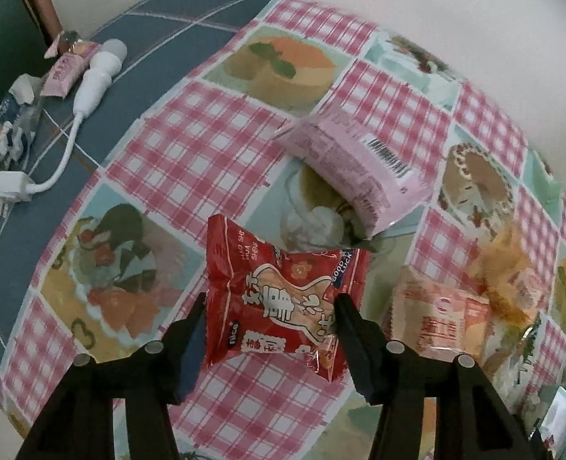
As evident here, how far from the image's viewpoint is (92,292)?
148 millimetres

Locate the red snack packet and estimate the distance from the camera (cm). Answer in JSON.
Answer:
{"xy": [279, 295], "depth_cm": 9.8}

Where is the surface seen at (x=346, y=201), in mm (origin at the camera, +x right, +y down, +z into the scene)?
(47, -21, 185)

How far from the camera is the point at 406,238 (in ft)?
0.59

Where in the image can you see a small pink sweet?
(65, 71)

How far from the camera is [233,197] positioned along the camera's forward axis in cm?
17.8

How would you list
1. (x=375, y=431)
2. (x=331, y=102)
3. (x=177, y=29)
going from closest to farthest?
(x=375, y=431)
(x=331, y=102)
(x=177, y=29)

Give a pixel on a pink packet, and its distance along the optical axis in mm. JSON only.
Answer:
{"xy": [356, 167], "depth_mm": 154}

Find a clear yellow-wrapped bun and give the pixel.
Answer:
(510, 276)

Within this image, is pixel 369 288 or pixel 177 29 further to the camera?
pixel 177 29

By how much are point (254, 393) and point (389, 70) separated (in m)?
0.32

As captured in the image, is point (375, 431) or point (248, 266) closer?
point (248, 266)

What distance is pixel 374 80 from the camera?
0.22m

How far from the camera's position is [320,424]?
0.14 metres

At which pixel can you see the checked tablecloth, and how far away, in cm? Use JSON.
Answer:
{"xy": [173, 154], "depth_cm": 18.4}

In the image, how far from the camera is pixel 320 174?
0.574 feet

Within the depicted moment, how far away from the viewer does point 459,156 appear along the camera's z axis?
210 millimetres

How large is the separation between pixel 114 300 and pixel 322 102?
0.780ft

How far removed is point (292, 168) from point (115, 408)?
0.23m

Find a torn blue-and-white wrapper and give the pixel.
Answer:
[3, 134]

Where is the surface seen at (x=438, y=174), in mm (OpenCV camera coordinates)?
(143, -51, 201)

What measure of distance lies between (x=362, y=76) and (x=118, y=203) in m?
0.26

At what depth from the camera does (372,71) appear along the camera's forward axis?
224 millimetres
